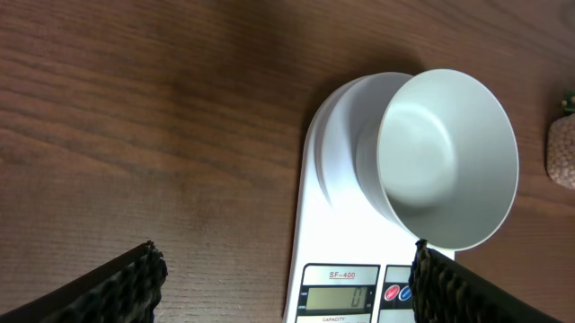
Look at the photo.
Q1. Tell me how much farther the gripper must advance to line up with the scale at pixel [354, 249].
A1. About 10.6 centimetres

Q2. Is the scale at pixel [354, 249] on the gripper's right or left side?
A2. Right

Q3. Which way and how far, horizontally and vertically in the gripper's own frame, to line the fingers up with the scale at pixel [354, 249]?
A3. Right 5.2 centimetres, down 9.2 centimetres

